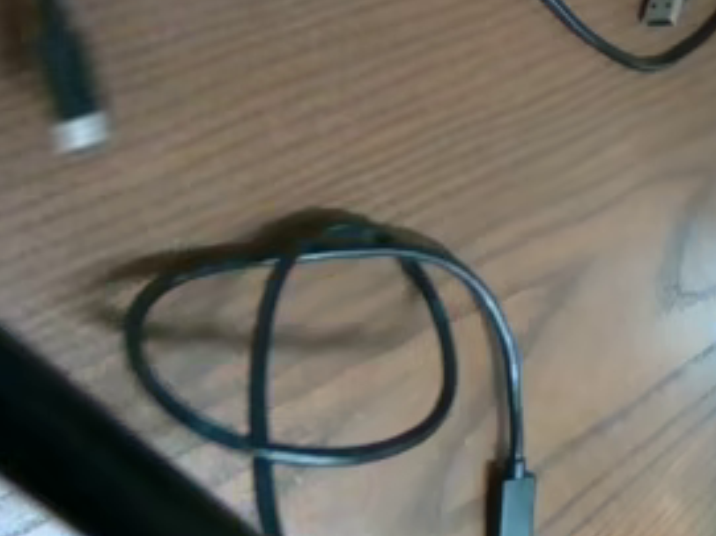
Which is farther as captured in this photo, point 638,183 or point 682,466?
point 682,466

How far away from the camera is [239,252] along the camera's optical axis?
0.773 feet

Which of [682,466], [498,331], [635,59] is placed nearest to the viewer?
[498,331]

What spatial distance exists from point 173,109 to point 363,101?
55 millimetres

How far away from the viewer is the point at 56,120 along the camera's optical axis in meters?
0.212

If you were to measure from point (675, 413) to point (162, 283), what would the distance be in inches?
8.59

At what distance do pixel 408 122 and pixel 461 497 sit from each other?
12.1 cm

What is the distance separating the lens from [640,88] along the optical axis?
32.1 cm

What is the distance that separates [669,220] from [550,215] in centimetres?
6.8

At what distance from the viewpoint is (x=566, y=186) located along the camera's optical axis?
11.84 inches

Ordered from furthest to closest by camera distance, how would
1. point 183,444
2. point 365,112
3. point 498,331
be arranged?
point 498,331, point 365,112, point 183,444

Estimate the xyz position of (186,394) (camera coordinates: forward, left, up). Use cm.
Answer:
(22.8, 4.2, -3.2)

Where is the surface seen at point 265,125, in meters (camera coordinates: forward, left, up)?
(0.239, 0.023, 0.037)

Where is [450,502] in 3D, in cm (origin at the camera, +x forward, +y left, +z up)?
(27.5, -3.0, -7.6)

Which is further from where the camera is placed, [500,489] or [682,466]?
[682,466]

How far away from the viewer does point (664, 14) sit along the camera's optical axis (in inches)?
12.34

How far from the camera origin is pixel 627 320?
0.321 meters

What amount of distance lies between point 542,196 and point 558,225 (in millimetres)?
13

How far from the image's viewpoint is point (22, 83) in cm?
20.9

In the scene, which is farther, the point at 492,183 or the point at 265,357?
the point at 492,183

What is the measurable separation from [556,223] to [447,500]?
103 millimetres

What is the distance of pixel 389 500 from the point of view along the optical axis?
262 mm

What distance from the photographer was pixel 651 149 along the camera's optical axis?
1.066ft
